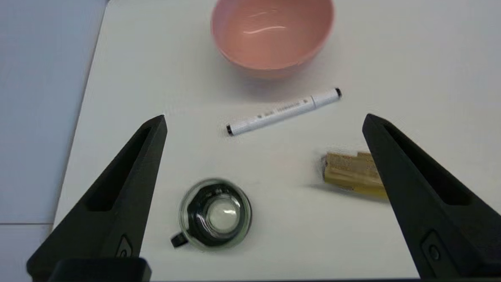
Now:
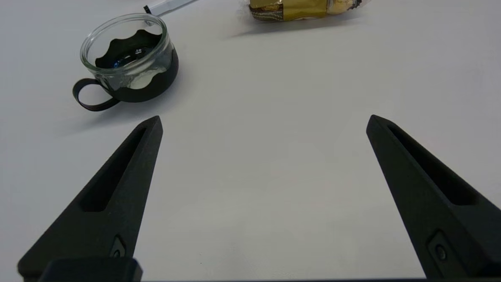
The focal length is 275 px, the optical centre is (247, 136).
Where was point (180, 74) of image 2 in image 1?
[254, 222]
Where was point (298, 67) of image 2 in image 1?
[353, 246]
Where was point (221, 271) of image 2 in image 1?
out of view
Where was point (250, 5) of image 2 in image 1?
[325, 174]
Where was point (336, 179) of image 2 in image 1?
out of view
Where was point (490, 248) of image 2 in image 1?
on the gripper
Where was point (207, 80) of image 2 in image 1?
[275, 233]
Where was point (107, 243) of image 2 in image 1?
on the gripper
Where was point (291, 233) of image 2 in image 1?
out of view
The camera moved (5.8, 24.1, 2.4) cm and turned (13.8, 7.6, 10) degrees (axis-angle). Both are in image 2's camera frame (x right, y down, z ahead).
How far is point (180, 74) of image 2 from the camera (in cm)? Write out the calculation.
In image 1: (254, 222)
Lens distortion: small
Without the rotation = (254, 222) rotated by (-13.8, -7.6, -10) degrees = (239, 303)
Shift in y = 303 − 74 = 229 px
Pixels from centre = 303 − 136 = 167 px
Depth = (focal length × move down − pixels from centre × move ahead) ÷ shift = (275 × 24.1 − 167 × 2.4) ÷ 229 = (6627.5 − 400.8) ÷ 229 = 6226.7 ÷ 229 = 27.2 cm
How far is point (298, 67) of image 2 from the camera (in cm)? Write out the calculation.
In image 1: (353, 246)
Lens distortion: small
Without the rotation = (353, 246) rotated by (-13.8, -7.6, -10) degrees = (348, 305)
Shift in y = 305 − 67 = 238 px
Pixels from centre = 305 − 136 = 169 px
Depth = (focal length × move down − pixels from centre × move ahead) ÷ shift = (275 × 24.1 − 169 × 2.4) ÷ 238 = (6627.5 − 405.6) ÷ 238 = 6221.9 ÷ 238 = 26.1 cm
